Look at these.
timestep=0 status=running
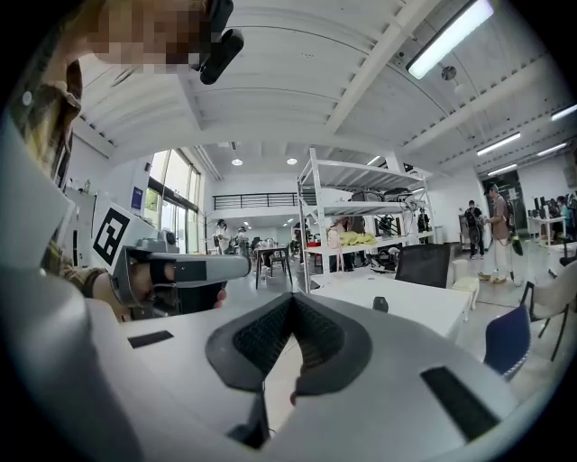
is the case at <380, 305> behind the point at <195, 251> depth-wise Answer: no
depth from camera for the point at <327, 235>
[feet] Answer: 4.1 ft
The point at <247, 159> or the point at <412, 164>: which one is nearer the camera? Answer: the point at <412, 164>
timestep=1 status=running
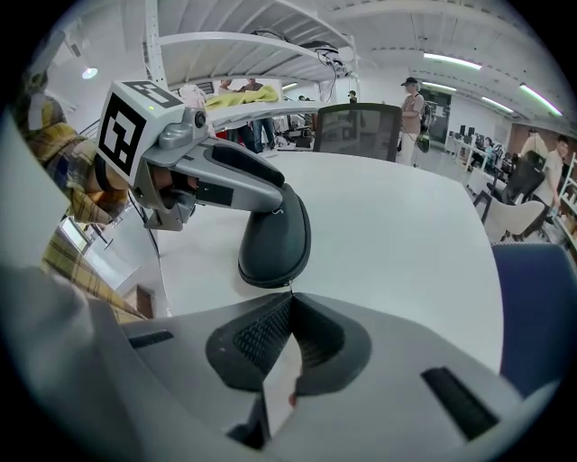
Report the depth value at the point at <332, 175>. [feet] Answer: 1.1 ft
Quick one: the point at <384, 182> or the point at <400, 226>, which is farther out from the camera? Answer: the point at <384, 182>
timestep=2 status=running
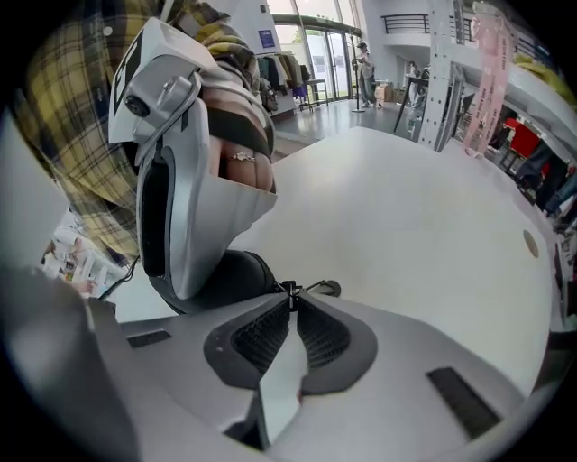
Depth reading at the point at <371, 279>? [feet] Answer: 0.4 ft
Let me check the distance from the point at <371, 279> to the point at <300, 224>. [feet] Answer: 0.4 ft
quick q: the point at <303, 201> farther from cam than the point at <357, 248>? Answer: yes
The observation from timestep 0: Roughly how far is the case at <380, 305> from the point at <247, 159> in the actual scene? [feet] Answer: 23.2 ft
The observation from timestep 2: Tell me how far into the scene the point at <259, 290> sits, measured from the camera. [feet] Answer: 0.4 ft
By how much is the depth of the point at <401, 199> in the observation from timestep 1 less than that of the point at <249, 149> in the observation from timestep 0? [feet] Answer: 16.6 ft
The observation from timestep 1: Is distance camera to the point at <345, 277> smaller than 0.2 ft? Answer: no
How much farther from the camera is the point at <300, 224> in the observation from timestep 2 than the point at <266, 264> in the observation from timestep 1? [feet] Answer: 0.2 ft
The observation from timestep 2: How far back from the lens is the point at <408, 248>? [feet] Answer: 0.4 ft
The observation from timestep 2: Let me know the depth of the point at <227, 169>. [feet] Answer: 0.3 ft
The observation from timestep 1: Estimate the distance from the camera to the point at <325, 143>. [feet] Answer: 2.4 ft
